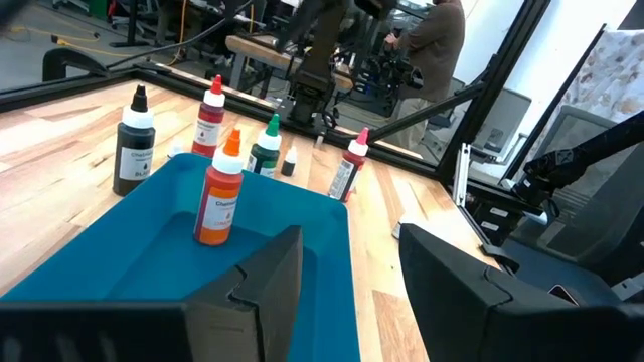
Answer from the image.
Is the gripper's right side, from the camera's view, the side facing the red bottle near (211, 110)?
Answer: no
Were the two exactly the same model, which would appear tinier in this gripper's view, the orange-topped bottle near (224, 177) or the red bottle near (211, 110)?
Answer: the red bottle
If the gripper traveled in a straight line from the camera to each object, which trip would be shorter, the red bottle near (211, 110) or the orange-topped bottle near (224, 177)?
Answer: the orange-topped bottle
